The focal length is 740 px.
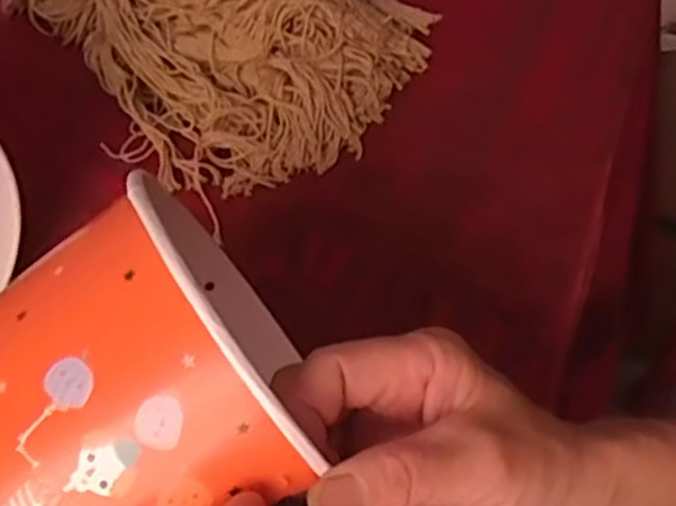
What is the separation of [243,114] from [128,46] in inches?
3.85

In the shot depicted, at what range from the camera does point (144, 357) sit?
236 mm

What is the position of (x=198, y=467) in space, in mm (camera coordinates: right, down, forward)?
(-42, 65, 236)

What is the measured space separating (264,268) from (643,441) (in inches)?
9.03

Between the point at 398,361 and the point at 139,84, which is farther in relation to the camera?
the point at 139,84

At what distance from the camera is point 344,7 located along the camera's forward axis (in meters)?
0.498

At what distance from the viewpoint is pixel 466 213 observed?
431 mm

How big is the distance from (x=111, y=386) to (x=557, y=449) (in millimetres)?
151

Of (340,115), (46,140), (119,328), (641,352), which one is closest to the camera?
(119,328)

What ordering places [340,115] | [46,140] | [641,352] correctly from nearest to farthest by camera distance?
[340,115], [46,140], [641,352]

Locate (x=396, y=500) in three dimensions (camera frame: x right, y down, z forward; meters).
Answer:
(0.019, 0.077, 0.235)

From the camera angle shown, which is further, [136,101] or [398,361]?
[136,101]

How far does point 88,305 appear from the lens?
24.8 cm

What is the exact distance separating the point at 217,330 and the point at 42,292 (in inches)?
2.72

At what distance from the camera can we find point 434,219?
0.430 metres

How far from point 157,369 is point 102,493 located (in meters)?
0.040

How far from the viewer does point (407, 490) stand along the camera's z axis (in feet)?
0.770

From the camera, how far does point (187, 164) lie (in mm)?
487

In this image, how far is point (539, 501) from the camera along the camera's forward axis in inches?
9.92

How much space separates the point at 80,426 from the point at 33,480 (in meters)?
0.020

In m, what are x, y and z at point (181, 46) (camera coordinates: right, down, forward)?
(-0.104, -0.140, 0.518)

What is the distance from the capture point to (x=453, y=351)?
0.267 m

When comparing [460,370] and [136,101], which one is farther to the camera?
[136,101]
